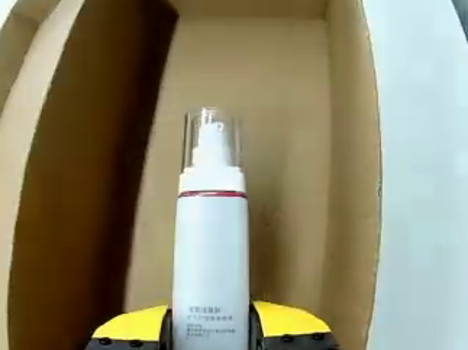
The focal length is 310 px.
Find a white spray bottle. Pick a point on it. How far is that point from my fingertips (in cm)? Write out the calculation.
Where the fingertips would meet: pixel (205, 288), depth ≈ 12.4 cm
White spray bottle: pixel (210, 248), depth ≈ 10.5 cm
Forward = object depth - fingertip depth = 10.5 - 12.4 = -1.9 cm
Right of the fingertips ≈ 0.2 cm
Down from the fingertips ≈ -2.3 cm
Total distance = √(forward² + right² + down²) = √((-1.9)² + 0.2² + (-2.3)²) = 3.0 cm
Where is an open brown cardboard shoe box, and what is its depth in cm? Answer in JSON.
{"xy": [289, 103], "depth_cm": 20.8}
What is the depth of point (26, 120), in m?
0.15
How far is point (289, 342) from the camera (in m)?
0.08
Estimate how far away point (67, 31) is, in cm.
14.7
